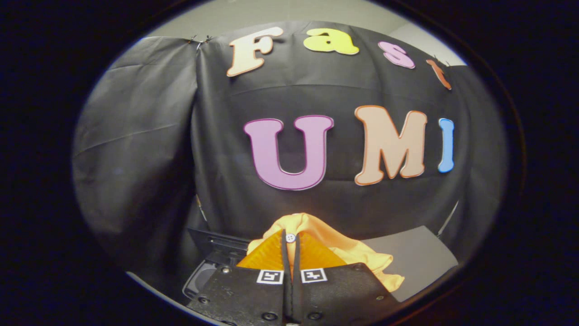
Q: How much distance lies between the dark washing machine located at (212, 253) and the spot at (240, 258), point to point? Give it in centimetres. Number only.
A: 13
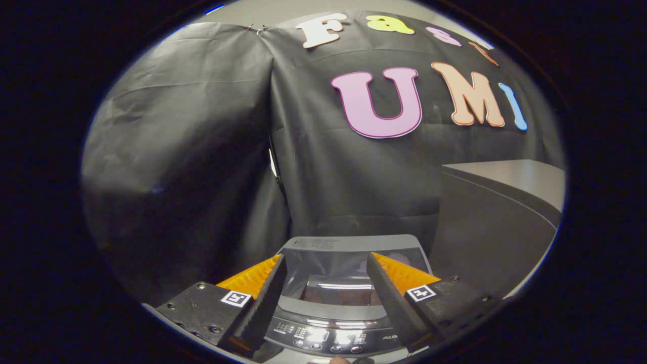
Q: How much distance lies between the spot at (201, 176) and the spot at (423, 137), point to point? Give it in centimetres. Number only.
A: 49
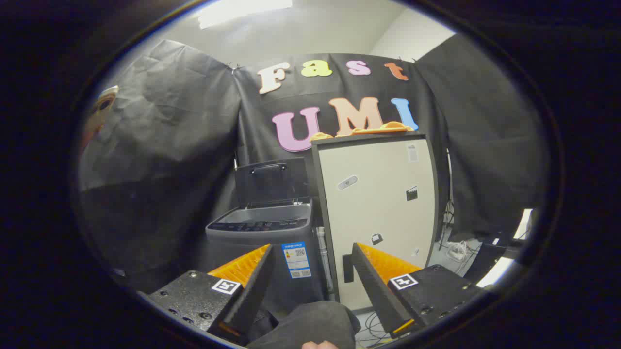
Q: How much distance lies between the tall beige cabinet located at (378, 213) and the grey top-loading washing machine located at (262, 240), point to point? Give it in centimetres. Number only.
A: 32
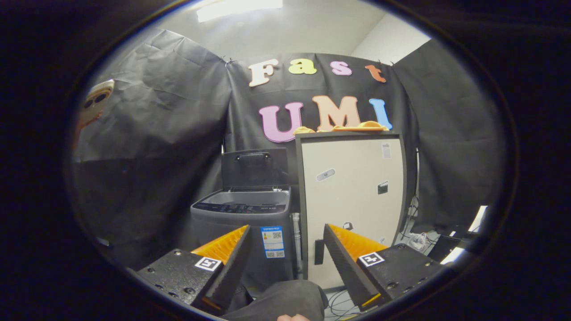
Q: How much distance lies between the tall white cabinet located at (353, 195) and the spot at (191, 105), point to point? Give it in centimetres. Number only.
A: 85
